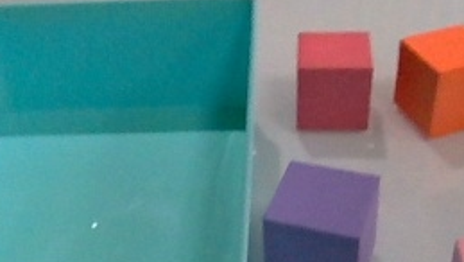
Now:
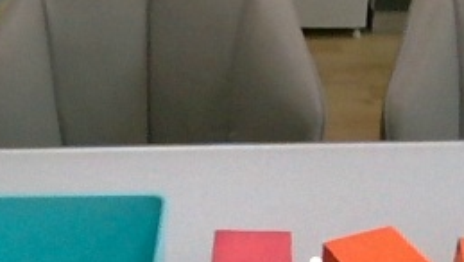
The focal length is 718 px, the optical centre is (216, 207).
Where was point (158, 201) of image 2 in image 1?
[249, 0]
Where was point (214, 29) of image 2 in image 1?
out of view
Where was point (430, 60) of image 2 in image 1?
out of view
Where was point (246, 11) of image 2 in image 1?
out of view
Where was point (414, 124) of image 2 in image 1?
out of view
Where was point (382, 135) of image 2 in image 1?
out of view
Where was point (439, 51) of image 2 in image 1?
out of view
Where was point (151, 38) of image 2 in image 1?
out of view
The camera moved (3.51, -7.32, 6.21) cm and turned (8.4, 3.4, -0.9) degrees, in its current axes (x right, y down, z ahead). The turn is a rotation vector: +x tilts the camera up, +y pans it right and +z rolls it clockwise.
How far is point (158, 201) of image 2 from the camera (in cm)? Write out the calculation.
In image 1: (249, 0)
Lens distortion: small
Corrected for the turn = (249, 0) rotated by (-8.4, -3.4, 0.9) degrees = (208, 111)
Disparity in y = 111 − 201 = -90 px
Pixels from centre = 111 − 207 = -96 px
Depth = (focal length × move down − pixels from centre × move ahead) / disparity = (718 × (-7.32) − (-96) × 6.21) / (-90) = (-5255.76 − (-596.16)) / (-90) = -4659.6 / (-90) = 51.8 cm
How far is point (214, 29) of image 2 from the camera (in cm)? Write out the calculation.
In image 1: out of view, so can't triangulate
Depth by eye ≈ 94.6 cm
